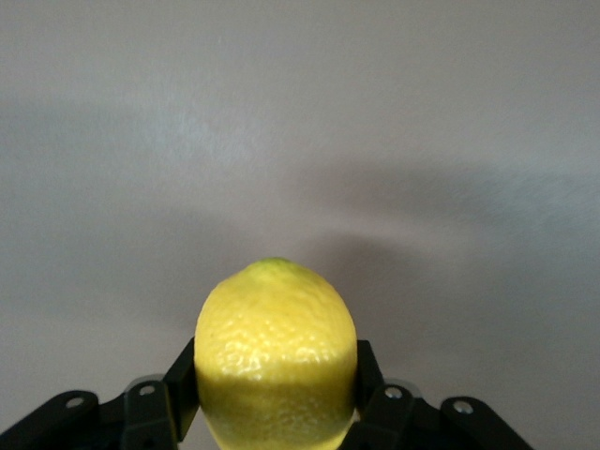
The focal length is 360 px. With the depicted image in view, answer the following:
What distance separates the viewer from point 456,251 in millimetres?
242

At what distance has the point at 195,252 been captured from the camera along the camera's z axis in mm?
253

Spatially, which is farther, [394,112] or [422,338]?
[422,338]

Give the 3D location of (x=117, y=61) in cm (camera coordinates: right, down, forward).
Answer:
(-12.1, -11.0, 23.6)

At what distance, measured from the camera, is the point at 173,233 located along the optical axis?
252 mm

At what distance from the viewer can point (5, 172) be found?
25.3 centimetres

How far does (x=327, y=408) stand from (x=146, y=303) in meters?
0.183

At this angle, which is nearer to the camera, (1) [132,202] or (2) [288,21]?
(2) [288,21]

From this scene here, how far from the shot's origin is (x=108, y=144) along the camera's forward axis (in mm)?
245

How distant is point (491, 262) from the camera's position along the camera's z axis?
0.242 meters

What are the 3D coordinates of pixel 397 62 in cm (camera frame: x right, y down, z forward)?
(5.9, -10.4, 22.6)

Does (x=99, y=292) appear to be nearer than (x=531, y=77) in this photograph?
No

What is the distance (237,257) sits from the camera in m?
0.252

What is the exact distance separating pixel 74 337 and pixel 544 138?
35.5cm

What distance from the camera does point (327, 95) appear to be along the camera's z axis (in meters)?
0.231

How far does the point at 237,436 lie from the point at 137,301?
0.553ft

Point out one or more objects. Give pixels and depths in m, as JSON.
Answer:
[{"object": "lemon", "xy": [277, 352], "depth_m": 0.123}]

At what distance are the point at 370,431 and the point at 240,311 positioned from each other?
0.199 feet
